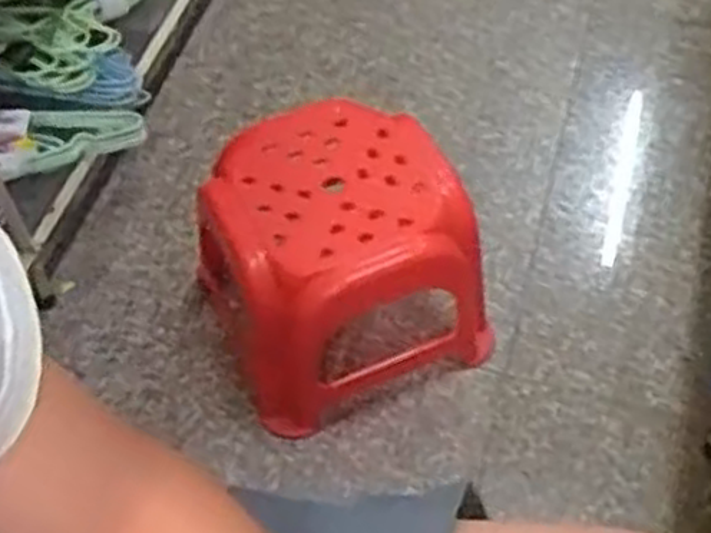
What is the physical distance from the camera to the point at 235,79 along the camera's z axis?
52.65 inches

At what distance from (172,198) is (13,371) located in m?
0.890

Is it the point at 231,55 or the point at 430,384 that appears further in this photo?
the point at 231,55

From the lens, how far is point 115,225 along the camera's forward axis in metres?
1.228

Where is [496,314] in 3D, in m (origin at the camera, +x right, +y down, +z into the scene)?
(0.157, 0.053, 1.096)

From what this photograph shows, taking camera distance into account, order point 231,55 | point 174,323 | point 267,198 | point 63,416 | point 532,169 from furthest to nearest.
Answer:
point 231,55, point 532,169, point 174,323, point 267,198, point 63,416

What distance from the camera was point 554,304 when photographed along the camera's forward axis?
1096 millimetres

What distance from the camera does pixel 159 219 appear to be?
1196 mm

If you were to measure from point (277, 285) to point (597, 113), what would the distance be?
1.820 feet

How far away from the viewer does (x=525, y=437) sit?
99.3 cm

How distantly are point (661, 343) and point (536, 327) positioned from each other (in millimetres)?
130

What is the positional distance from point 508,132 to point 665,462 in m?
0.464

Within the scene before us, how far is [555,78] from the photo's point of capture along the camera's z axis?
1301 millimetres

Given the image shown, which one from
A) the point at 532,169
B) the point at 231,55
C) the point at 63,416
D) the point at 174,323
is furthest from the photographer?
the point at 231,55

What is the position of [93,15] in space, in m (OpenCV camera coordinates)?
(-0.326, -0.314, 1.224)

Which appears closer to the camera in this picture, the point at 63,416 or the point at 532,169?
the point at 63,416

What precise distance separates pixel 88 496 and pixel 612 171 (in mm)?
963

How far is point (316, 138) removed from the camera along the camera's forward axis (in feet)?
3.199

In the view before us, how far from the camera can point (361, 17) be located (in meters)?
1.375

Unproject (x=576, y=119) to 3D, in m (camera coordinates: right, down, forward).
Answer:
(0.282, -0.187, 1.257)

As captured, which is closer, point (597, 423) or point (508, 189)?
point (597, 423)

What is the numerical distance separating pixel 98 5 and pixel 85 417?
0.957 m

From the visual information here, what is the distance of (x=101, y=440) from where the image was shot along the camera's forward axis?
37.2cm
